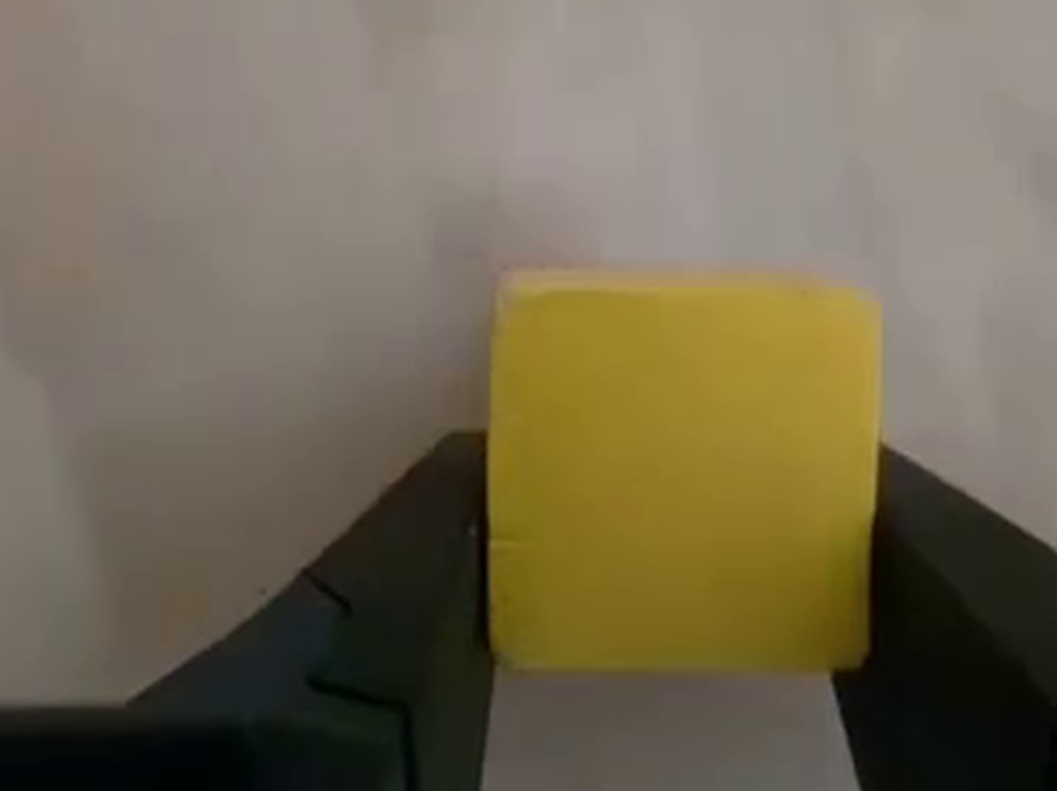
> how wide the yellow cube at (680, 383) is?
30 mm.
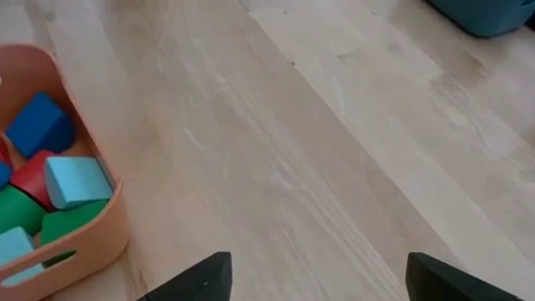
> how wide the blue block at (41, 128) is?
38 mm.
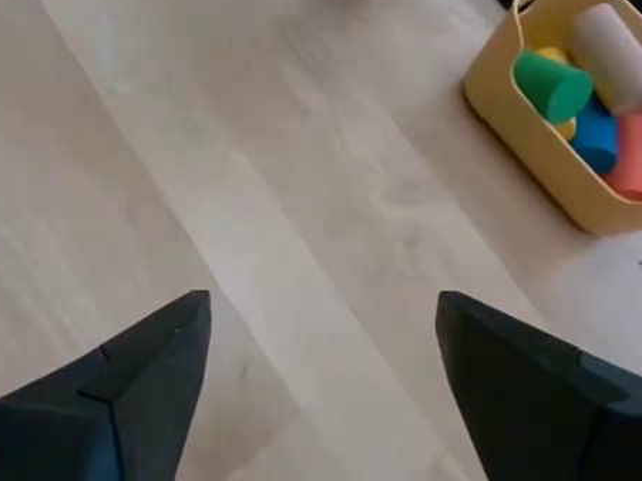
> how wide the green half-round block at (554, 84) is?
27 mm.
